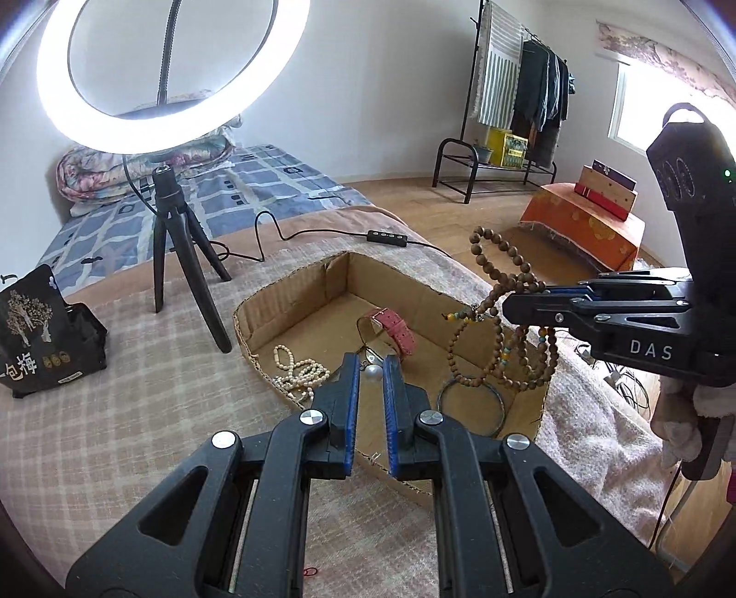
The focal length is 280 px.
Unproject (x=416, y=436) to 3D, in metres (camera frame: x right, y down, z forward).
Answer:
(0.014, 0.043, 0.074)

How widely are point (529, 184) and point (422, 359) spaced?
3.152m

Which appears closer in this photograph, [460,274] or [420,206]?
[460,274]

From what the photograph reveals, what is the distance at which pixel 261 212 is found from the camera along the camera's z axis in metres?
0.580

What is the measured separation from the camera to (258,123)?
1246 mm

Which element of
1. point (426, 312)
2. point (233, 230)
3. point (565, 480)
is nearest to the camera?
point (565, 480)

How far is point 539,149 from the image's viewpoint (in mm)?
1865

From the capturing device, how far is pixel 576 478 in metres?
0.169

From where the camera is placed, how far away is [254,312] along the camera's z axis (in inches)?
10.18

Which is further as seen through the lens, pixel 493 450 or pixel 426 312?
pixel 426 312

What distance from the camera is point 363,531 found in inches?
6.05

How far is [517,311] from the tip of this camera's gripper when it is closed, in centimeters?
9.2

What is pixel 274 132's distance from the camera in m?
1.326

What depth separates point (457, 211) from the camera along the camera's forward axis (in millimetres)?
1562

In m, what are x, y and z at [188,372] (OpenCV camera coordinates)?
(-0.188, 0.086, 0.245)

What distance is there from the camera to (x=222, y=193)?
68.9 cm

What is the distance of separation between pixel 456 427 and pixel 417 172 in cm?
219.8

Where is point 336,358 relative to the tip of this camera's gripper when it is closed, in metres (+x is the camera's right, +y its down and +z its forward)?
(-0.032, 0.033, 0.145)

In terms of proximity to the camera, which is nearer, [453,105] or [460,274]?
[460,274]

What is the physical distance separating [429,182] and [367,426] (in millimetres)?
2019

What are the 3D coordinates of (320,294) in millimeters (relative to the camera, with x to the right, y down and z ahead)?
(-56, 4, 327)

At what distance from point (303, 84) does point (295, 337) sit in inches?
60.01

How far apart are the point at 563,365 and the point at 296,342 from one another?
325 mm

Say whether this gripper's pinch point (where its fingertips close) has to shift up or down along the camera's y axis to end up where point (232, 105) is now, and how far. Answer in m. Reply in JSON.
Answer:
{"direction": "up", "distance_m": 0.202}

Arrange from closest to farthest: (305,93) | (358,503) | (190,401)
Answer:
(358,503), (190,401), (305,93)

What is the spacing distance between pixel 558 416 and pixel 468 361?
5.06 inches

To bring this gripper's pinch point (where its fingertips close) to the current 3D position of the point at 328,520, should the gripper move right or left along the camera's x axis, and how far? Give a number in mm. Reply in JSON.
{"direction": "left", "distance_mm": 30}
